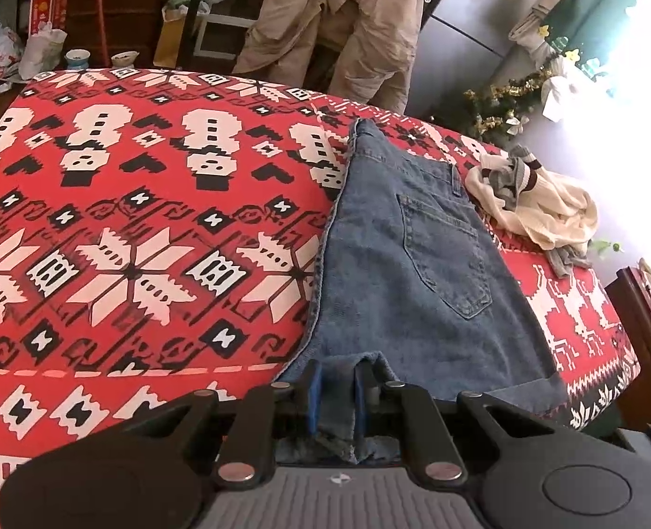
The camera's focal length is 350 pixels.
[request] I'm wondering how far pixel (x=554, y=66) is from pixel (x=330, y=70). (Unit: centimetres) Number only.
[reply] 103.2
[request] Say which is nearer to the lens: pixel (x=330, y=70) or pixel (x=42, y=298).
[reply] pixel (x=42, y=298)
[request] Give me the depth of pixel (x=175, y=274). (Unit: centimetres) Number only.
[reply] 24.0
